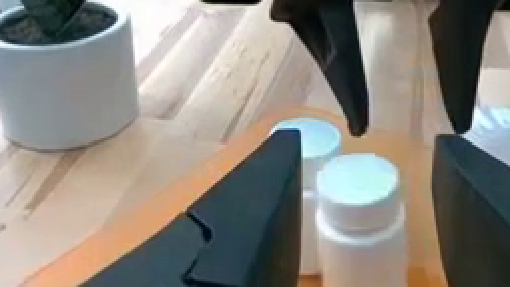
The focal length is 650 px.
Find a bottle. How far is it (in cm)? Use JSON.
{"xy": [358, 183], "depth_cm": 28.5}
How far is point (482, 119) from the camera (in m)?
0.36
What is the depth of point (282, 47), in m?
0.60
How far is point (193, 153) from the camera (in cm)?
43.4
